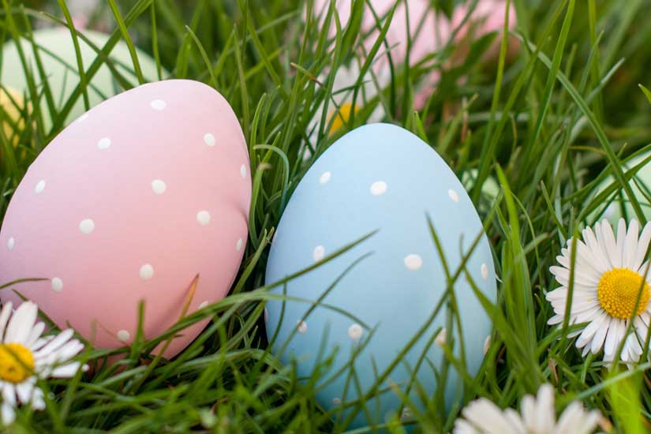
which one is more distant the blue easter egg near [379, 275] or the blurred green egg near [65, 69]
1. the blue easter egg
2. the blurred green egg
2
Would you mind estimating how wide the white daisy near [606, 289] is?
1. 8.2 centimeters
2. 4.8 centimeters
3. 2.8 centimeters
3
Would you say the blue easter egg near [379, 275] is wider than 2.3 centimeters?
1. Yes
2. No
1
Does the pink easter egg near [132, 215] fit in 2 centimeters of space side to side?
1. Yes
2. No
2
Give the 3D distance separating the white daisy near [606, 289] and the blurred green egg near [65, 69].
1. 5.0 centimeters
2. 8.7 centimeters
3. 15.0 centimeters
3
